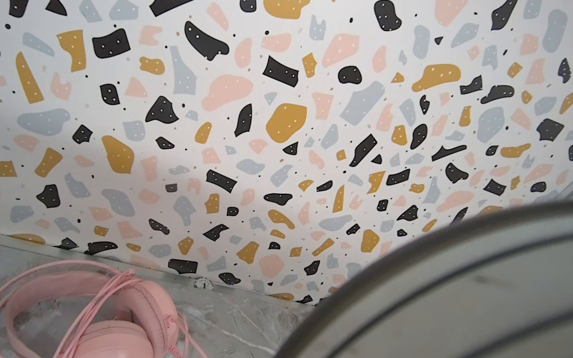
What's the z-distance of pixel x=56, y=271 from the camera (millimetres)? I'd estimate 456 mm.
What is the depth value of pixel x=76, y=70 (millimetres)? Roughly 391 mm.
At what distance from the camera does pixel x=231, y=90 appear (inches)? Approximately 18.1 in.
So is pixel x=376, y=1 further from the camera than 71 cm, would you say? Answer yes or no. No.
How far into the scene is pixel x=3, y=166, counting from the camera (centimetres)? Somewhere near 42.3 cm.
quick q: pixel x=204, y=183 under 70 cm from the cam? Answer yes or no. Yes.
